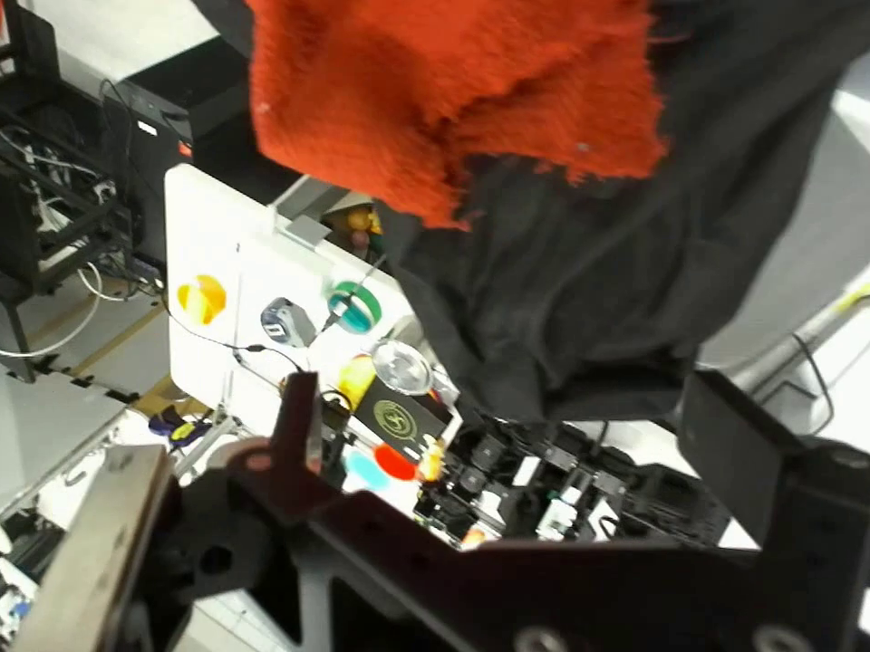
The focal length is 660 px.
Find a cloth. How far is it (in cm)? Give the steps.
Pixel: (404, 84)
Endpoints: (252, 113), (659, 113)
Size in the image = 659 − 252 = 407 px
Real size ≈ 15.4 cm
Depth = focal length × real size / size in the image = 660 × 15.4 / 407 = 25.0 cm
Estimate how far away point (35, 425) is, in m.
1.818
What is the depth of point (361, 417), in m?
1.086
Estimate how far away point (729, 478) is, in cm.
14.0
